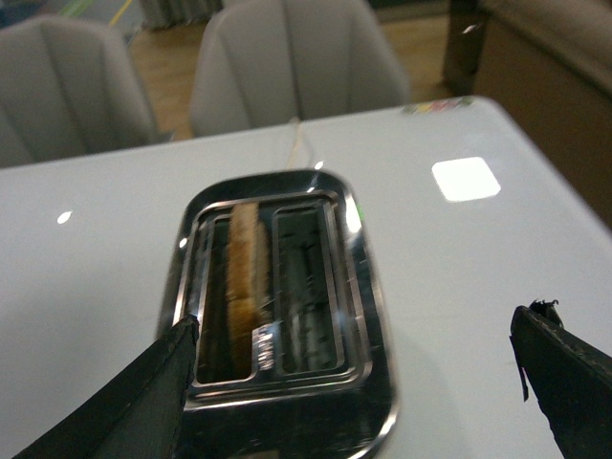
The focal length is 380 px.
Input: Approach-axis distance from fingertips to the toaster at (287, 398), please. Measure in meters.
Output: 0.062 meters along the approach axis.
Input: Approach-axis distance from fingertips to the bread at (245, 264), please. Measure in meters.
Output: 0.127 meters along the approach axis.
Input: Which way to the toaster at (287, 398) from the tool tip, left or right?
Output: From what I can see, left.
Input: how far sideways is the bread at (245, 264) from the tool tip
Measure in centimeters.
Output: Looks like 4.8 centimeters to the left.
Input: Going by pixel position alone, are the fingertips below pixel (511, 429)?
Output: No.
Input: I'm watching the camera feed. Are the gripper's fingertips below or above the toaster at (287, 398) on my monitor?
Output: In the frame, the gripper's fingertips are above the toaster at (287, 398).
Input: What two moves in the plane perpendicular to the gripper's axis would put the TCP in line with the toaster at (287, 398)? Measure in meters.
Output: It's 0.019 meters to the left and 0.116 meters down.
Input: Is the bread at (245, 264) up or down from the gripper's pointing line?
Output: To aim directly at the bread at (245, 264), the end effector must shift, in its own frame, down.
